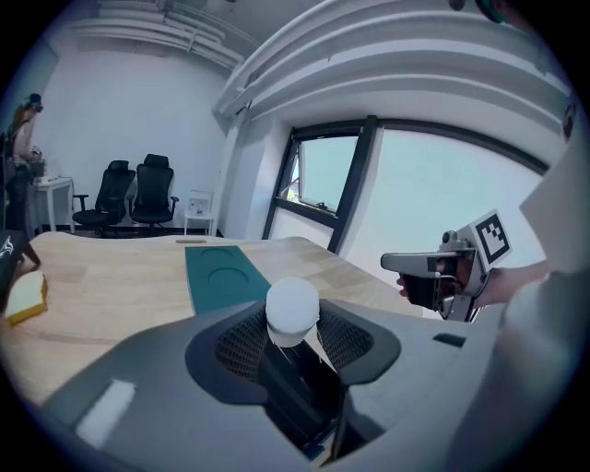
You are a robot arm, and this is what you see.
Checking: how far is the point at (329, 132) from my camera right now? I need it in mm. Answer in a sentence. The distance from the camera to the point at (329, 132) is 1121 mm.
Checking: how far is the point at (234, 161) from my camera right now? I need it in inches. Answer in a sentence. The point at (234, 161) sits 76.5 in from the camera.
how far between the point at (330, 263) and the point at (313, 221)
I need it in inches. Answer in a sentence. Going straight from the point at (330, 263) to the point at (313, 221) covers 27.7 in.
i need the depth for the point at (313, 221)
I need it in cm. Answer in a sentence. The point at (313, 221) appears at a camera distance of 131.2 cm.
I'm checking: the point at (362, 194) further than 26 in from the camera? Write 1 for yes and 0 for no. 1
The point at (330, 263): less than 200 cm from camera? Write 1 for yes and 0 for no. 1
